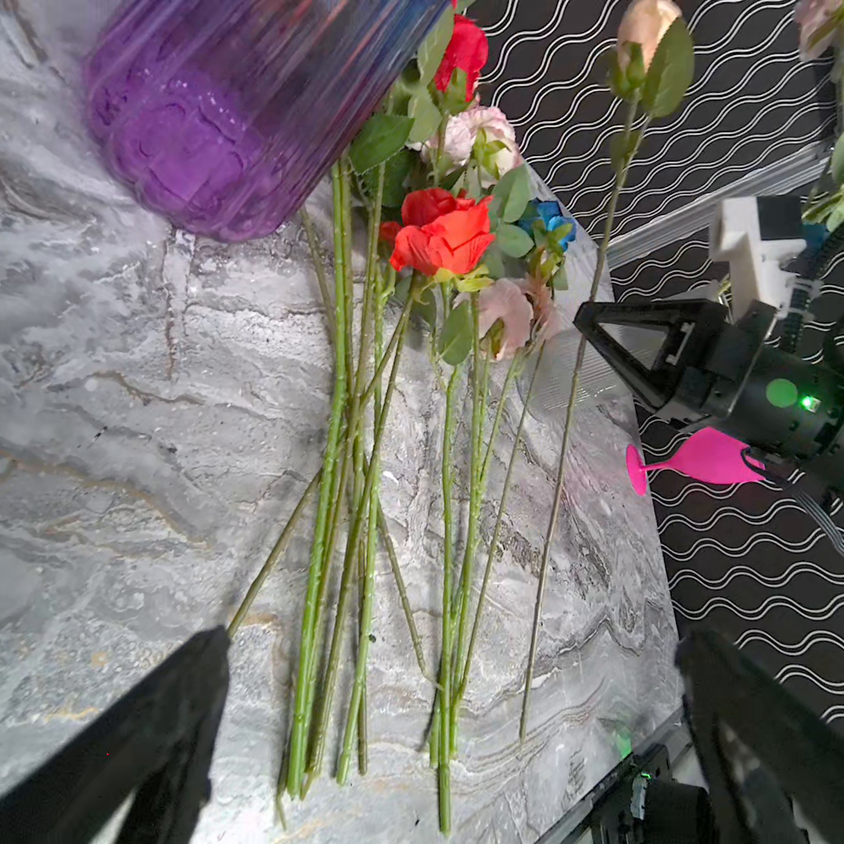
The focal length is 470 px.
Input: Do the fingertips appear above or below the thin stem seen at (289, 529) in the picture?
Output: The fingertips appear below the thin stem seen at (289, 529) in the picture.
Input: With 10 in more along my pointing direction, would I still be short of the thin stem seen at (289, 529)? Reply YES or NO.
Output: NO
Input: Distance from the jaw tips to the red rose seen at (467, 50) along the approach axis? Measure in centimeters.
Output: About 35.9 cm along the axis.
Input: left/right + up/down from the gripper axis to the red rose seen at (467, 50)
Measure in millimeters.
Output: To center the red rose seen at (467, 50) on the tool axis, the gripper moves 11 mm to the right and 144 mm up.
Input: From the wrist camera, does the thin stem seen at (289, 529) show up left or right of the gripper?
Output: That's left.
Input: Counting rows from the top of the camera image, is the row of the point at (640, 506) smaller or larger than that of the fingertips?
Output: The row number is smaller for the point at (640, 506).
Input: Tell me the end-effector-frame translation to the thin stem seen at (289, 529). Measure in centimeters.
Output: Move the gripper 8.4 cm to the left, 7.7 cm down and 12.6 cm forward.
